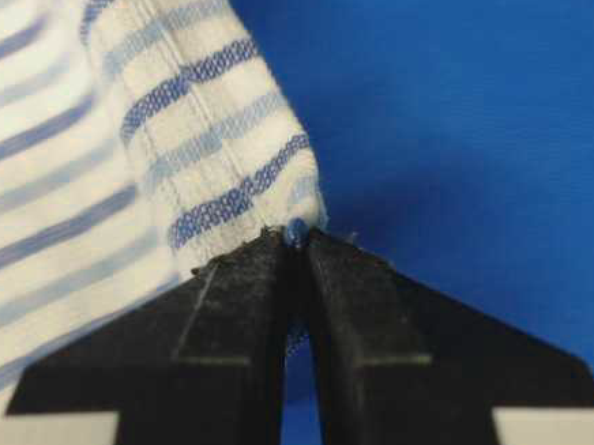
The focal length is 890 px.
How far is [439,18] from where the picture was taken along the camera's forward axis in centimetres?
25.0

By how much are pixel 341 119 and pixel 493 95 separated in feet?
0.139

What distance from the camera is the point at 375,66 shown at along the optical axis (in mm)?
245

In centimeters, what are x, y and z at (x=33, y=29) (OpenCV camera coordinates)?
(-7.0, -5.2, 23.5)

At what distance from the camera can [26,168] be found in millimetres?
225

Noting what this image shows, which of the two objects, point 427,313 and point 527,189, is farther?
point 527,189

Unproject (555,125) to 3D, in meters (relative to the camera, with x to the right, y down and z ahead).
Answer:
(0.070, -0.026, 0.240)

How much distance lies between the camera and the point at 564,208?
233 millimetres

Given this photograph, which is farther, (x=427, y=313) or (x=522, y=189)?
(x=522, y=189)

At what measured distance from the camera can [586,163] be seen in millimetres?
236

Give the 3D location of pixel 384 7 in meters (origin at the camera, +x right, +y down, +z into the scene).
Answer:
(0.025, -0.061, 0.251)

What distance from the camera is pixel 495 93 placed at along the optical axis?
0.243 metres

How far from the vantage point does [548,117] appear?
240 millimetres

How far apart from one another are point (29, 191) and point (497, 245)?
0.121 meters

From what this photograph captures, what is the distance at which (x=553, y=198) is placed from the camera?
233 millimetres

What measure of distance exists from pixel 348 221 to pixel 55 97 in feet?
0.272

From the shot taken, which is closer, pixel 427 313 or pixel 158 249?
pixel 427 313

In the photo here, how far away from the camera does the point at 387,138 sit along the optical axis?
0.783ft

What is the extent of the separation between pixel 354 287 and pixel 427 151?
0.129m

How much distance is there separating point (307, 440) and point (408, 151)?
0.264ft

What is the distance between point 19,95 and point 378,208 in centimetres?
9.9
